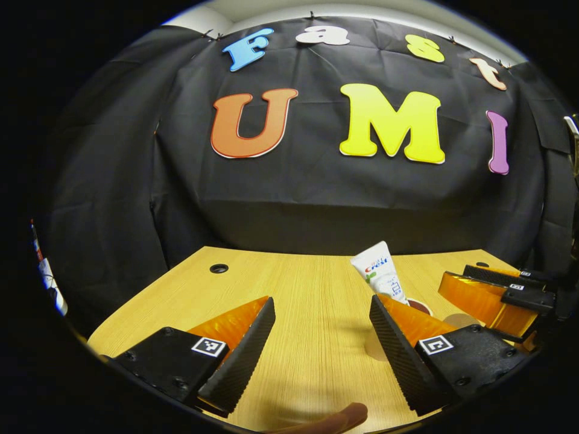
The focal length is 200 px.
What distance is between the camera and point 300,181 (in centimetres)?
53.3

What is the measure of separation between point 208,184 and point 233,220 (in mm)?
153

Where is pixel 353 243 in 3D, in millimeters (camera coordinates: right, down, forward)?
(186, 88, 540)

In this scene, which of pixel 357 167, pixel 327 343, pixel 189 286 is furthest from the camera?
pixel 357 167

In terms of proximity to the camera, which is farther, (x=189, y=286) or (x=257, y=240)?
(x=257, y=240)

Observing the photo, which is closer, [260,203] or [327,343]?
[327,343]

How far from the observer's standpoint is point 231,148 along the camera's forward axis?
55.3cm

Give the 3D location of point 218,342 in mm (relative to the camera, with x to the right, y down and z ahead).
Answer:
(-39, 68, 71)

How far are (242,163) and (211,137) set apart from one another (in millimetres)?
166

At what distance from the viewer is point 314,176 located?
0.53 metres

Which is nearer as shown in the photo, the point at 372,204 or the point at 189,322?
the point at 189,322

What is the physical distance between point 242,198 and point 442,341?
569 mm

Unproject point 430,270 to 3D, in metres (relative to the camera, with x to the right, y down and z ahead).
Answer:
(0.369, 0.165, 0.391)

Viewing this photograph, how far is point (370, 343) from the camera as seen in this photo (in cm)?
19.0

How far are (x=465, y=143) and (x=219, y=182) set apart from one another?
33.02 inches

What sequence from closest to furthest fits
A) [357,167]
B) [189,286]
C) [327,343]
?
[327,343] → [189,286] → [357,167]

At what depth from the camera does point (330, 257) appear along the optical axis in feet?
1.77

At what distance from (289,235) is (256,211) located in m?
0.13

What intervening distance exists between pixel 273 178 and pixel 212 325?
49.1 centimetres

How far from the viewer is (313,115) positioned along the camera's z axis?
0.51m

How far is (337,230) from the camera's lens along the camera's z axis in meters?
0.54

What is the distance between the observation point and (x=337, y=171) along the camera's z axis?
0.51 meters

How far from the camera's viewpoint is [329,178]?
20.48 inches
